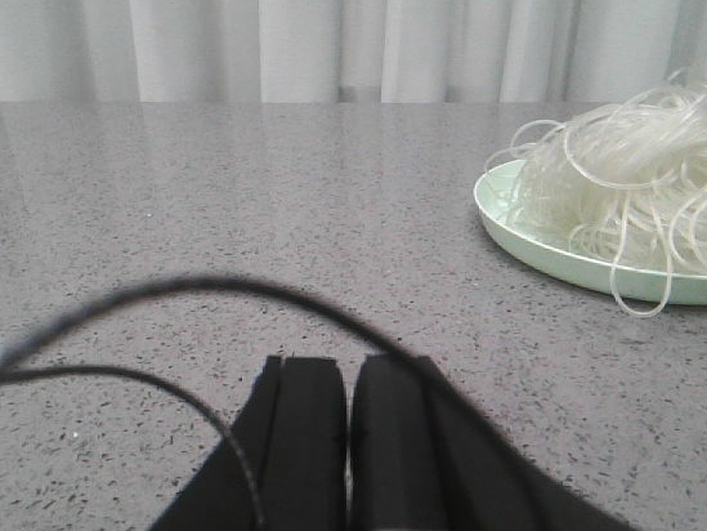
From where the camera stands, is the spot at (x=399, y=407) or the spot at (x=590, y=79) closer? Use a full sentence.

Of the spot at (x=399, y=407) and the spot at (x=590, y=79), nearest the camera position is the spot at (x=399, y=407).

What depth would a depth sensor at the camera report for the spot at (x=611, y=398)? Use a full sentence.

Along the camera's viewing axis, the spot at (x=611, y=398) is 23.6 cm out.

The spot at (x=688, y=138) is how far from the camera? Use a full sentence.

From the lens, the spot at (x=688, y=138) is about 28.2 cm away.

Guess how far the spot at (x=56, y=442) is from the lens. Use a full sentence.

The spot at (x=56, y=442) appears at a camera distance of 21.5 cm.

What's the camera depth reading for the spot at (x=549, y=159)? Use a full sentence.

Measured from the camera, the spot at (x=549, y=159) is 31.4 cm away.

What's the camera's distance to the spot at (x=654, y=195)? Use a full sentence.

In this image, the depth of the spot at (x=654, y=195) is roughly 28.5 cm.

